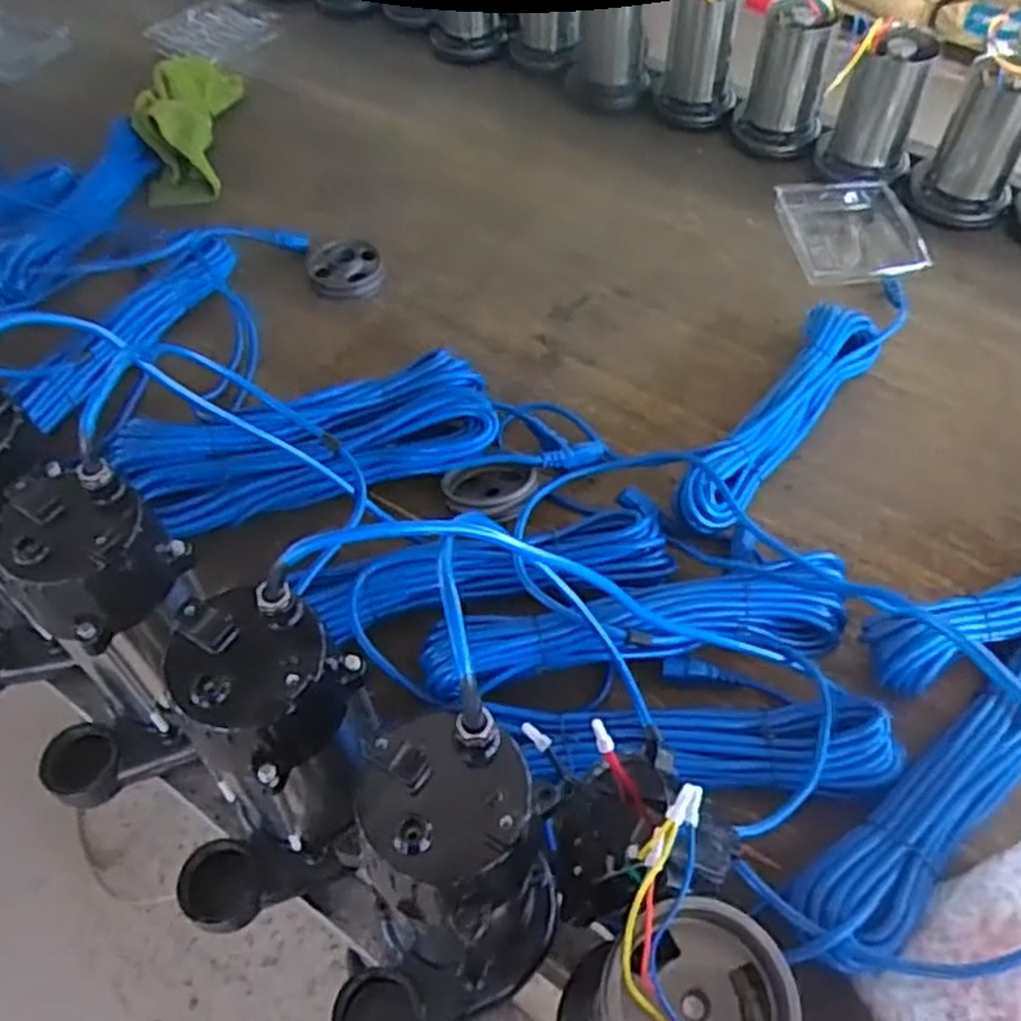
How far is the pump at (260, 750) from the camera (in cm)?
51.1
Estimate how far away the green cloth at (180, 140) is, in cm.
116.5
